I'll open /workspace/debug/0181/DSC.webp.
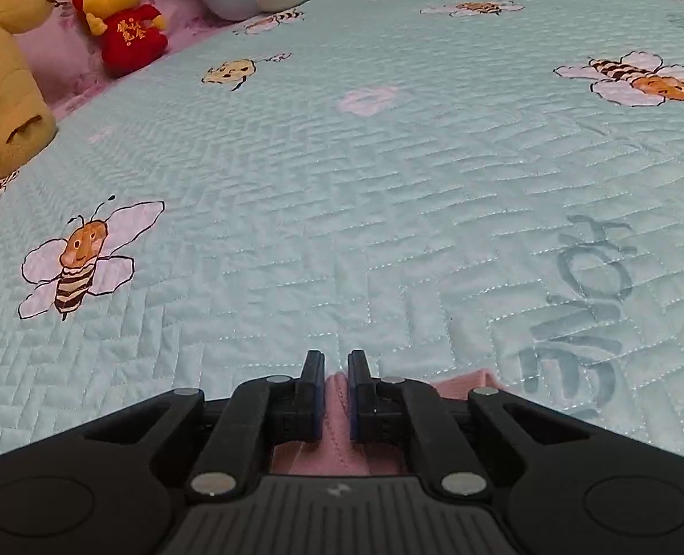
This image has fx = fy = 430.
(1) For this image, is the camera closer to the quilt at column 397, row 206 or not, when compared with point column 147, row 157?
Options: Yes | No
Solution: Yes
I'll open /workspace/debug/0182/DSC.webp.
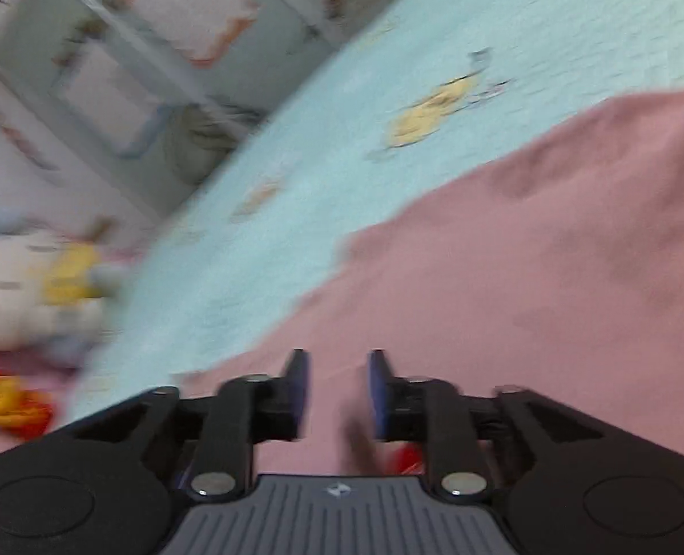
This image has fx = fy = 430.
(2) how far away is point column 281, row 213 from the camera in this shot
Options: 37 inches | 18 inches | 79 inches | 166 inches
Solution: 18 inches
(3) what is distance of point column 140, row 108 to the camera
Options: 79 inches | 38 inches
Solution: 79 inches
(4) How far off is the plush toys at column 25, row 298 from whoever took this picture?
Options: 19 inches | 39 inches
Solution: 39 inches
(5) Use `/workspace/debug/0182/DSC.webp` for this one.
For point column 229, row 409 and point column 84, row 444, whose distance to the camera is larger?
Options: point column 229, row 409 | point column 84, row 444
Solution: point column 229, row 409
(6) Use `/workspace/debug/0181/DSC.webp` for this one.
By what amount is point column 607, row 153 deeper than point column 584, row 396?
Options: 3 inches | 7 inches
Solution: 3 inches
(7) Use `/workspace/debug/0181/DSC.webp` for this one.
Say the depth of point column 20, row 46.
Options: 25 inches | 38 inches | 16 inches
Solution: 25 inches
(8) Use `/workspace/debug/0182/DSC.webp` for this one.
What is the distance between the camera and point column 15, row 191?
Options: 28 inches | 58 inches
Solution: 58 inches
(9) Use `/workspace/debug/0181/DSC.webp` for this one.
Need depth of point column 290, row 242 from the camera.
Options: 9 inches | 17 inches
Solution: 9 inches
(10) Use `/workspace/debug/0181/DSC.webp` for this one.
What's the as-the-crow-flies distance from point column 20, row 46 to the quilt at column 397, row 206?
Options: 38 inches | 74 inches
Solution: 38 inches
